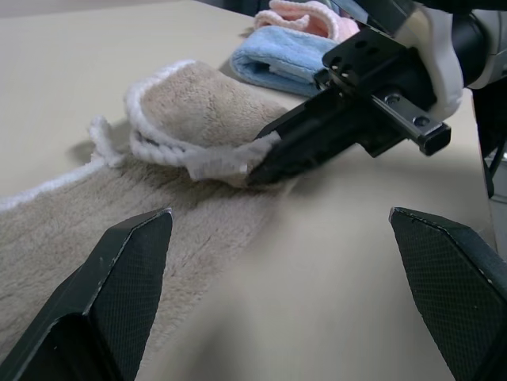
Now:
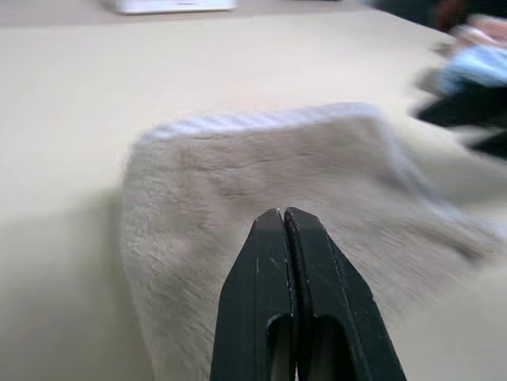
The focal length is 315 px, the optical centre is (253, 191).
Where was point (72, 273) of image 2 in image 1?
out of view
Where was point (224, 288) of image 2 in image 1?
on the gripper
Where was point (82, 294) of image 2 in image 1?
out of view
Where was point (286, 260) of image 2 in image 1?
on the gripper
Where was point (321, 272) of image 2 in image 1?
on the gripper
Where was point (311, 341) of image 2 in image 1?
on the gripper
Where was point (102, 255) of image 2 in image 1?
out of view
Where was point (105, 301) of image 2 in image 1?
out of view
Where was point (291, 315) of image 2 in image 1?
on the gripper
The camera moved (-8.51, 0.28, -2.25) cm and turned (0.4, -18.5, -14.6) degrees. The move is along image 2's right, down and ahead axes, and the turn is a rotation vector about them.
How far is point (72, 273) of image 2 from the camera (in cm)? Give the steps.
In image 1: out of view, so can't triangulate
Estimated depth ≈ 12.8 cm
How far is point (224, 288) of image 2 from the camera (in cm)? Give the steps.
In image 1: it moves with the camera, so can't triangulate
Estimated depth ≈ 6.4 cm
